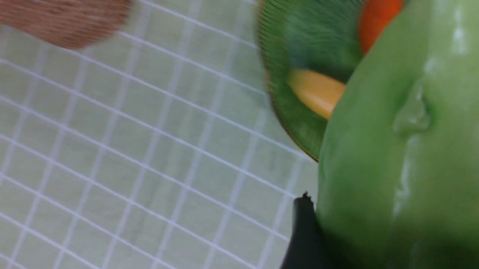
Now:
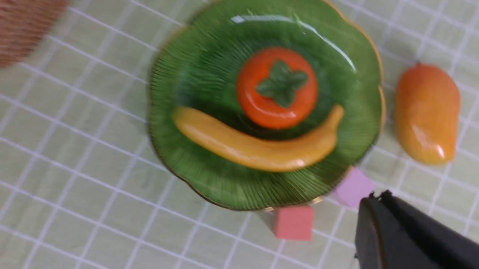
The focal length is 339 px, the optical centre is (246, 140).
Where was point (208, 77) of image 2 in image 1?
[321, 33]
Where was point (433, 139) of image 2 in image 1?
out of view
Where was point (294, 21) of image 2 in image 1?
out of view
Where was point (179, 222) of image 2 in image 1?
hidden
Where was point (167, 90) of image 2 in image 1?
[276, 51]
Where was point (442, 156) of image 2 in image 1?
out of view
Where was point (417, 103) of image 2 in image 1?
out of view
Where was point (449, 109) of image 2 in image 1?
out of view
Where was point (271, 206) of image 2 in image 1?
hidden
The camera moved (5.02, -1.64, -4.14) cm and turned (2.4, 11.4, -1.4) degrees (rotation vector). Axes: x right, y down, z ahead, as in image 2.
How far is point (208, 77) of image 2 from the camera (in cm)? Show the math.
In image 1: (321, 33)
Lens distortion: small
Without the rotation = (321, 33) rotated by (-2.4, -11.4, 1.4) degrees = (254, 52)
Shift in x = 254 - 208 = 46 px
Pixels from centre = 254 - 246 = 8 px
Depth = (focal length * move right - pixels from centre * move ahead) / shift = (339 * 5.02 - 8 * (-4.14)) / 46 = (1701.78 - (-33.12)) / 46 = 1734.9 / 46 = 37.7 cm
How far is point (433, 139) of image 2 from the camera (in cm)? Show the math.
In image 1: out of view, so can't triangulate
Depth by eye ≈ 36.6 cm
